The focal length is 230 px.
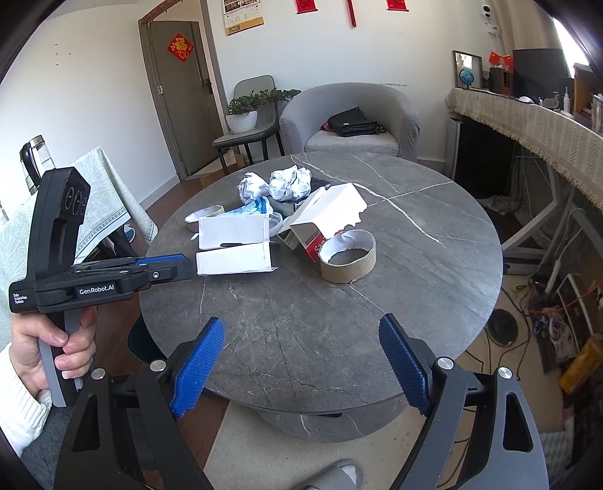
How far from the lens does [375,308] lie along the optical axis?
169mm

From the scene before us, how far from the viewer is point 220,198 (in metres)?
0.37

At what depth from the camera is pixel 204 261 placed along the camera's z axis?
204mm

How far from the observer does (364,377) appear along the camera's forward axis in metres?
0.13

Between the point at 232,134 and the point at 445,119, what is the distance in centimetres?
152.5

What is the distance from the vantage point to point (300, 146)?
3.575 ft

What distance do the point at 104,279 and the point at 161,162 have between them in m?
2.48

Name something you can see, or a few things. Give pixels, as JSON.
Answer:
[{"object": "floor", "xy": [512, 364]}, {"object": "cardboard ring", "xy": [349, 260]}]

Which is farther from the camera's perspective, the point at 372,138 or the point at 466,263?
the point at 372,138

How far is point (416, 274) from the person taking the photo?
18.5 centimetres

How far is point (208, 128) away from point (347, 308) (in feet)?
9.70

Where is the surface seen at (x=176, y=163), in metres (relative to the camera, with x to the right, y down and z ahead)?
(-1.359, -0.992, 2.139)

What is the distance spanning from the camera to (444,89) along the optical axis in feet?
3.47

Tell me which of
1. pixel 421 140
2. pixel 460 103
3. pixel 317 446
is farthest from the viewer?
pixel 421 140

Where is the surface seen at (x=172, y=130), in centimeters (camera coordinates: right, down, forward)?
(-136.8, -132.1, 192.8)

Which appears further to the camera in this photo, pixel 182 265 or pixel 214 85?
pixel 214 85

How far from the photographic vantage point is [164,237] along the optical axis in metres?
0.30

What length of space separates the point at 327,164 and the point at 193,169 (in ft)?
8.09
